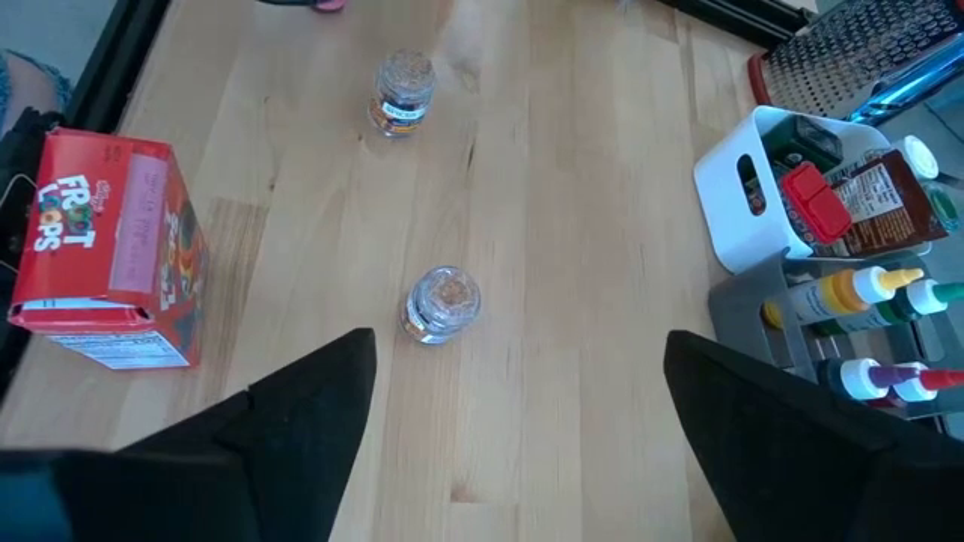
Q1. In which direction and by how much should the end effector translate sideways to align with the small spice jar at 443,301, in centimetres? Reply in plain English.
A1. Seen from the wrist camera, the small spice jar at 443,301 is offset from the fingertips by 3.2 centimetres to the left.

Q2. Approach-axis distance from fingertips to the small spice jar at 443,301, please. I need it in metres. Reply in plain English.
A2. Looking down the gripper's axis, the fingertips are behind the small spice jar at 443,301 by 0.165 metres.

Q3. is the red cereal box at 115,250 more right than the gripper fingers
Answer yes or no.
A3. no

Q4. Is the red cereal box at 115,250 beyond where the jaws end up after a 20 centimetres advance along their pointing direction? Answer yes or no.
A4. no

